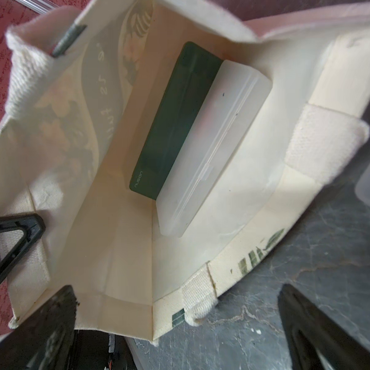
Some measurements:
Fingertips: closer than 8.9 cm to the frosted pencil case located at (x=215, y=144)? Return JSON. -> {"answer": false}
